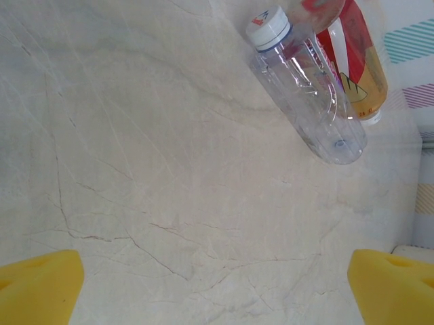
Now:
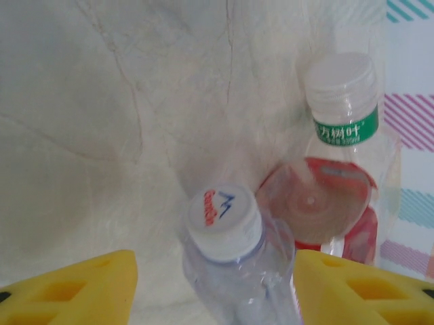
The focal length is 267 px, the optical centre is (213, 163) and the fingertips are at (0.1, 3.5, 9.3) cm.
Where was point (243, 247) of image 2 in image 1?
[282, 29]
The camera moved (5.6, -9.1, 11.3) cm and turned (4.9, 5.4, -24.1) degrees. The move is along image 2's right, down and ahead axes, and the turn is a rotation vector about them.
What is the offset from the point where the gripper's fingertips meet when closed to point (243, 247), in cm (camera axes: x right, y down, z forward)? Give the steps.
Match in image 1: (282, 29)
Lens distortion: small
Without the rotation = (282, 29) rotated by (-4.9, -5.4, 24.1) degrees = (295, 91)
Shift in y = 91 - 247 = -156 px
Pixels from centre = 91 - 163 = -72 px
Depth = (focal length * move down - pixels from centre * move ahead) / shift = (267 * (-9.1) - (-72) * 11.3) / (-156) = (-2429.7 - (-813.6)) / (-156) = -1616.1 / (-156) = 10.4 cm
Right of the camera = (x - centre x) * depth / focal length = (243 - 213) * 10.4 / 267 = 1.2 cm
Down from the camera = (y - centre y) * depth / focal length = (247 - 163) * 10.4 / 267 = 3.3 cm
Offset = (right, down, depth) - fingertips = (1.2, 3.3, 10.4) - (0.1, 3.5, 9.3) = (1.1, -0.2, 1.1) cm
If I closed now, would that point be between the fingertips? maybe
